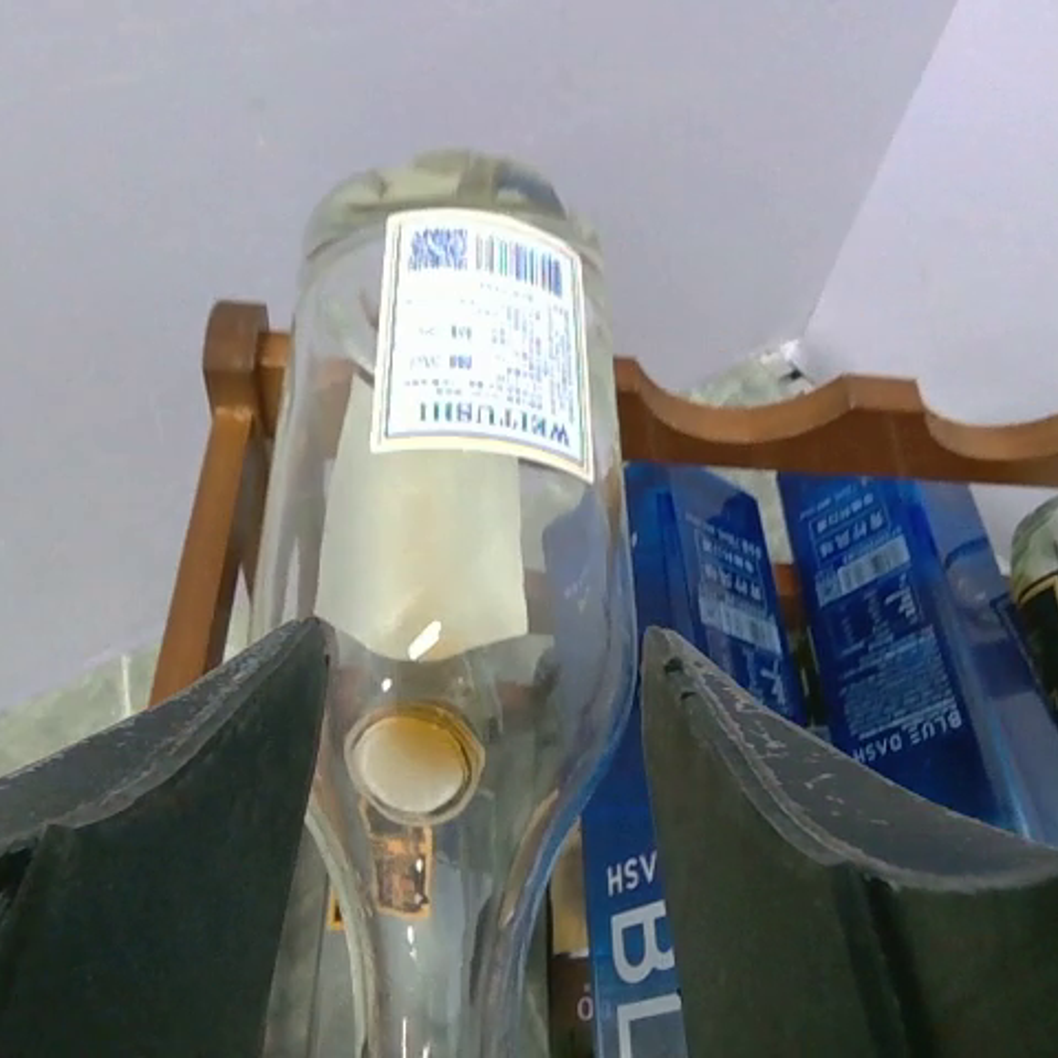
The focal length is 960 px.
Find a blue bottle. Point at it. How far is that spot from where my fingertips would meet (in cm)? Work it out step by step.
Where the fingertips would meet: pixel (483, 647), depth ≈ 14.9 cm
Blue bottle: pixel (924, 666), depth ≈ 32.8 cm
Ahead = object depth - fingertip depth = 32.8 - 14.9 = 17.9 cm
Right of the fingertips ≈ 14.5 cm
Down from the fingertips ≈ 2.8 cm
Straight-line distance = √(ahead² + right² + down²) = √(17.9² + 14.5² + 2.8²) = 23.2 cm
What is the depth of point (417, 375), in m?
0.205
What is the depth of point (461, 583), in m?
0.187
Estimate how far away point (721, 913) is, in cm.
9.2
